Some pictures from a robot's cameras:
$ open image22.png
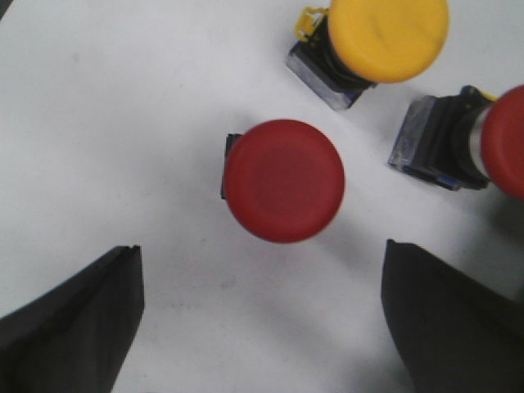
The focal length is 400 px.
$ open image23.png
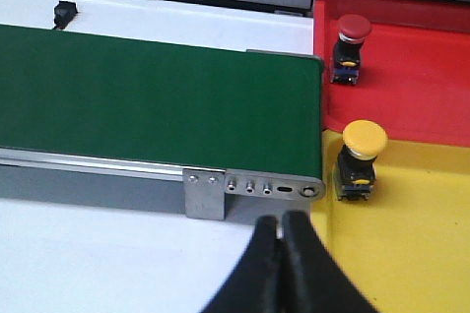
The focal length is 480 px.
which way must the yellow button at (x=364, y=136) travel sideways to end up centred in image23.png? left
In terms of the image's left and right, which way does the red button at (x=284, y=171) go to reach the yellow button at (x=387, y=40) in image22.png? right
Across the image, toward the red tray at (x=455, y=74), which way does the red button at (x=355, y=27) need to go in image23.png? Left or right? right
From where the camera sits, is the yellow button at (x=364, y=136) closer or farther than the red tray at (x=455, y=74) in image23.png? closer
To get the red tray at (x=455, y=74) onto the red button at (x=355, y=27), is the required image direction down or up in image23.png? up
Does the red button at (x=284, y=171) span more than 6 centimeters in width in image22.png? nope
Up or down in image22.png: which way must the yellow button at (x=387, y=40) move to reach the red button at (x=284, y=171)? down
